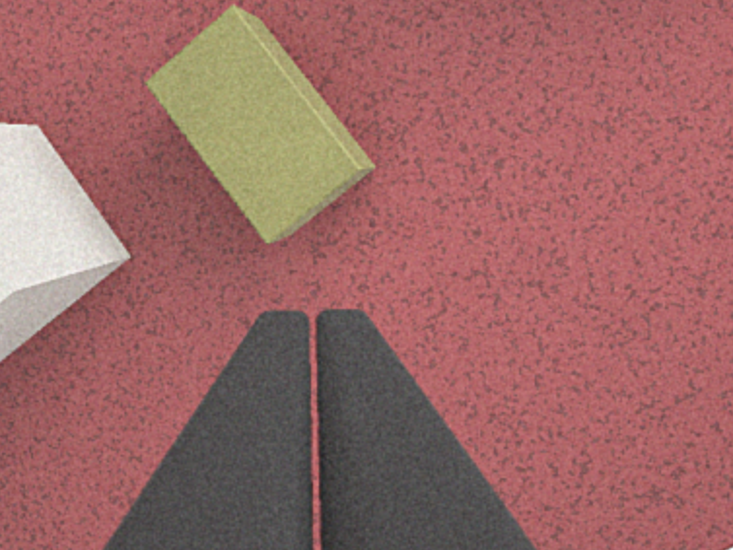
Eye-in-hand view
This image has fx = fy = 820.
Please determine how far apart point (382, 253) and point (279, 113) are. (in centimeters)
Point (279, 113) lies at a distance from point (382, 253) of about 5.1 cm.

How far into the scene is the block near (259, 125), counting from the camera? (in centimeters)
From where the picture was taken, the block near (259, 125) is about 20.4 cm away.

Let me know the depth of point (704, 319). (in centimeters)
Point (704, 319) appears at a camera distance of 21.9 cm.

